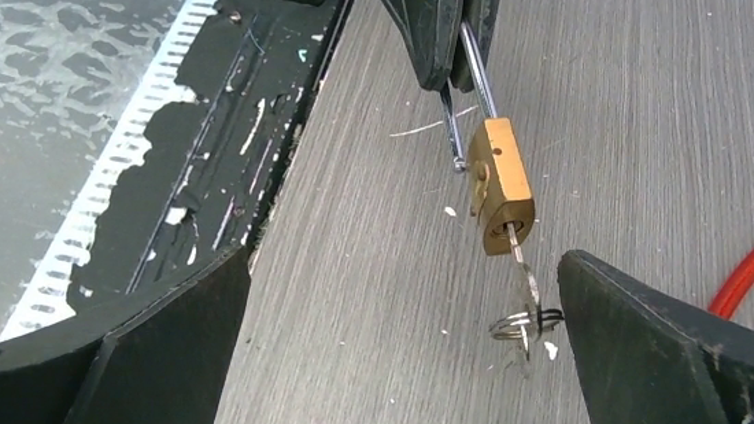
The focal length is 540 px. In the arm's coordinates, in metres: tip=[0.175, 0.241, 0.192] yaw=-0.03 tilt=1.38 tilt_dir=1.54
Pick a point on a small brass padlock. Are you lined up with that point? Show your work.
Small brass padlock: at (502, 187)
Where the gripper would land if lowered straight down: (401, 380)
Offset right in the image ~ 0.024 m
Offset up in the image ~ 0.008 m
Image right, in the arm's axes = (cos(yaw), sin(yaw)) = (cos(-0.03), sin(-0.03)) = (1.000, -0.030)
Image up, in the arm's axes = (-sin(yaw), cos(yaw)) = (0.030, 1.000)
Move = offset right * image right + offset up * image up = 0.024 * (1.000, -0.030) + 0.008 * (0.030, 1.000) = (0.024, 0.007) m
Target = tip + move = (0.175, 0.241) + (0.024, 0.007) = (0.199, 0.248) m
Length of the move = sqrt(0.024**2 + 0.007**2) = 0.025 m
Lined up (within 0.02 m)? 0.025 >= 0.02, so no
